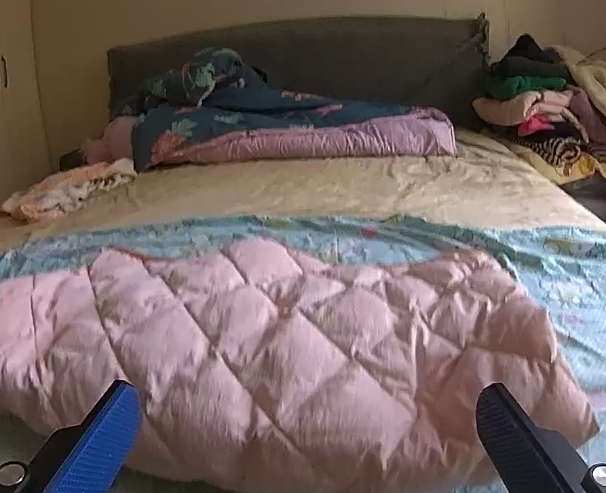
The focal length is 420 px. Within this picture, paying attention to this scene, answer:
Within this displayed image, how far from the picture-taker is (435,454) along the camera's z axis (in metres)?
0.22

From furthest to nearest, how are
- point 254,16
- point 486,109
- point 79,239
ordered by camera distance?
point 254,16 > point 486,109 > point 79,239

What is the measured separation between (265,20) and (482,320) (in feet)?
7.51

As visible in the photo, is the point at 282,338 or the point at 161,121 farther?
the point at 161,121

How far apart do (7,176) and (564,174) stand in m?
3.08

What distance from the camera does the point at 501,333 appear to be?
27.5 centimetres

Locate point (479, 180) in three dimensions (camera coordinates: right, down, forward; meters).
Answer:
(0.484, -0.187, 1.068)

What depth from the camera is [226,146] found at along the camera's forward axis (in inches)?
55.87

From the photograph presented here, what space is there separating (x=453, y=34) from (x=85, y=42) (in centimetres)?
226.1

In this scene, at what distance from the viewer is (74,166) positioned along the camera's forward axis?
7.004ft

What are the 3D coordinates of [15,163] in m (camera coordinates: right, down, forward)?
(-1.908, -0.581, 2.250)

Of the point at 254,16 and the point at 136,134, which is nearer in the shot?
the point at 136,134

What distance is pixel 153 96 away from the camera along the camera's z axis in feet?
5.51

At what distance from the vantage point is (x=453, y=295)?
0.35 meters

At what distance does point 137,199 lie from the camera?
112.8 centimetres

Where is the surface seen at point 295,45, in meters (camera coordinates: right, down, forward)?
(-0.042, -1.059, 2.011)

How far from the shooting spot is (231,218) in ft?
2.67

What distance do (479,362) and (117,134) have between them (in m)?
1.76

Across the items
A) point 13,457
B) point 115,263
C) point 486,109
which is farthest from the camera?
point 486,109

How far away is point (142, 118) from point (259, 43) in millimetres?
815

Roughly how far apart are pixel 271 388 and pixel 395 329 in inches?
4.49

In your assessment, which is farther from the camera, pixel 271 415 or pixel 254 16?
pixel 254 16

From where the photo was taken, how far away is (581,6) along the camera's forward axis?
5.976ft
